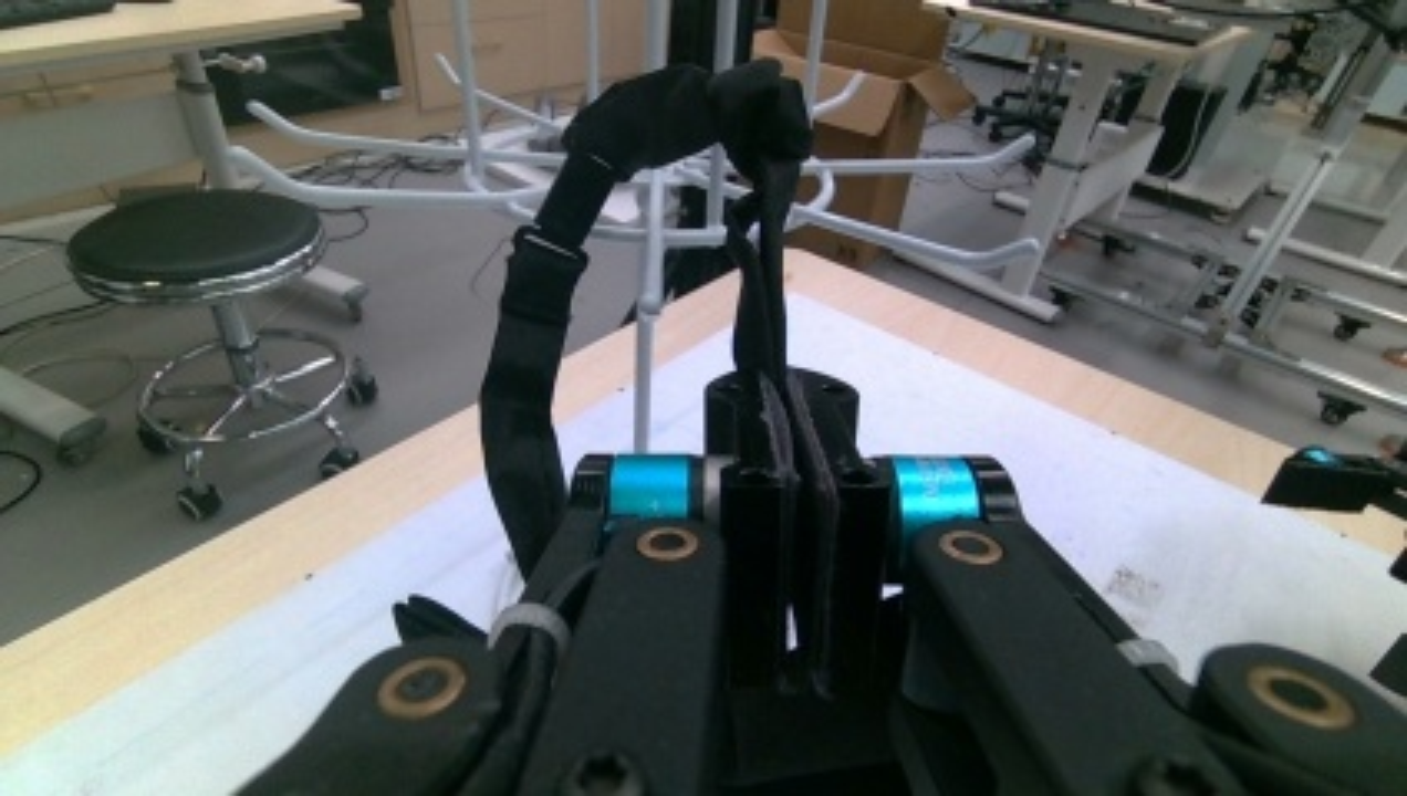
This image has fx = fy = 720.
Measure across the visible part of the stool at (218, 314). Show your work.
Physical size: about 40.9 cm
Opposite edges: (178, 194), (260, 436)
Apparent size = sqrt((260 - 178)^2 + (436 - 194)^2) = 256 px
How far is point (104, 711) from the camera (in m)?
0.27
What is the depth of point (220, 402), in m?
1.27
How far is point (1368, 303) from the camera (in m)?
2.03
